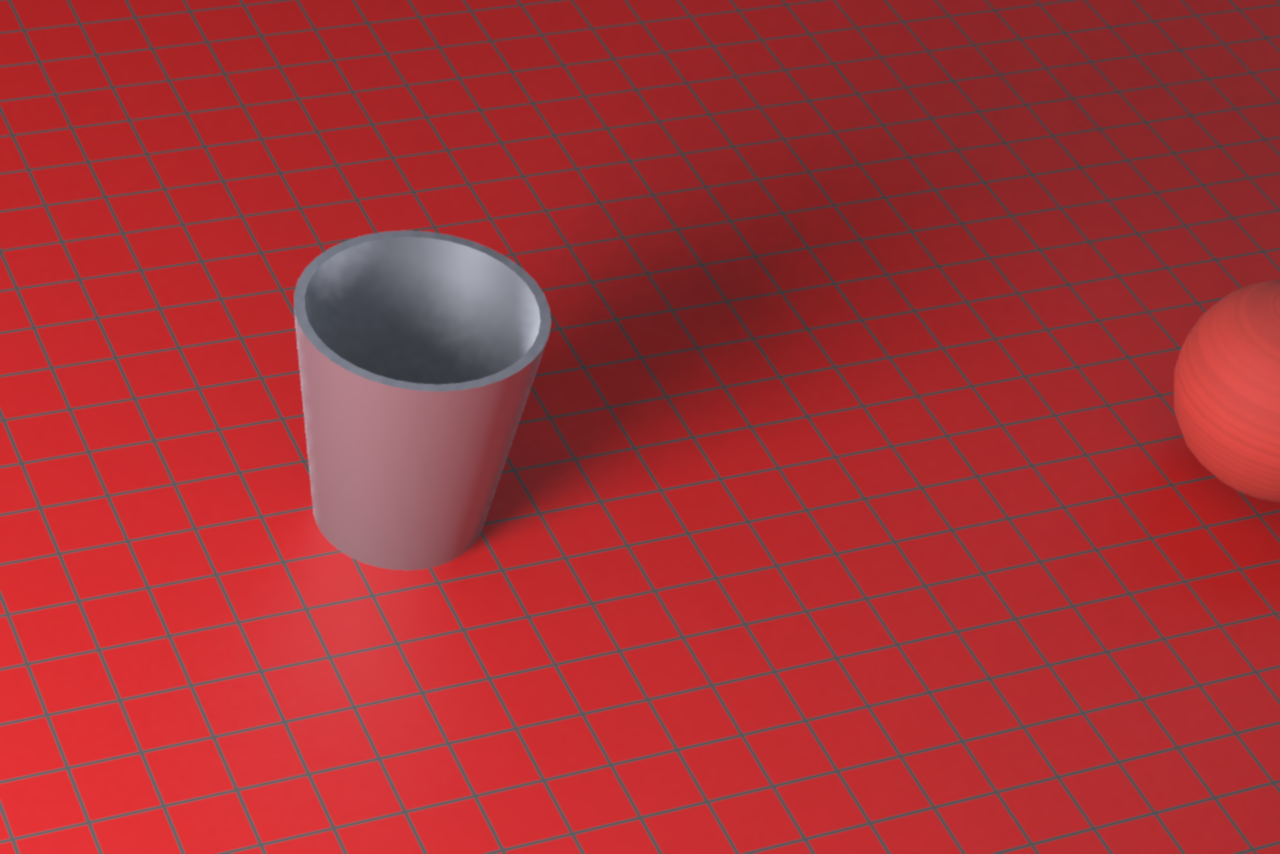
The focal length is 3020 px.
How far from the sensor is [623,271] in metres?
0.98

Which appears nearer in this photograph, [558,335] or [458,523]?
[458,523]

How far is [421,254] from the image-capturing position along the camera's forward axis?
2.816 feet

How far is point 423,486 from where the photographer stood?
0.83 metres

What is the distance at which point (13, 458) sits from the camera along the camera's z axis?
873 millimetres

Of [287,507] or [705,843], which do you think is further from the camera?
[287,507]

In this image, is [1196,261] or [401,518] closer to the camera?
[401,518]

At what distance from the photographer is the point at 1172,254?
1.03 m

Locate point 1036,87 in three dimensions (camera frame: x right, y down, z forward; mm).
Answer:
(145, -124, 1103)

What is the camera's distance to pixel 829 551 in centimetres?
89.2

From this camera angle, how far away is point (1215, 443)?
912 mm

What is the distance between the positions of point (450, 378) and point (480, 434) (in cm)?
5.5

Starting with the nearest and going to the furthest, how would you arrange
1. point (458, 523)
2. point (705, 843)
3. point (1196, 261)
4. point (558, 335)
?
point (705, 843) < point (458, 523) < point (558, 335) < point (1196, 261)

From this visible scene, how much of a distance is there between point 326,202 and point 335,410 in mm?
182

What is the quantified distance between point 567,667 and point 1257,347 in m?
0.23

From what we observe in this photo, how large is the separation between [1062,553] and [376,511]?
0.21m

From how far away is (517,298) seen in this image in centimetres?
85.0

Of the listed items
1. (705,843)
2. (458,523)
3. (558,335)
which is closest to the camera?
(705,843)

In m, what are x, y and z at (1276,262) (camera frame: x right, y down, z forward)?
(0.219, -0.057, 1.039)

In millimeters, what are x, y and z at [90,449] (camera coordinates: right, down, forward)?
(-160, 7, 881)

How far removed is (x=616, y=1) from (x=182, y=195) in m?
0.20

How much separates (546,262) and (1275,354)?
0.24m

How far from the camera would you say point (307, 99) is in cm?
103.2
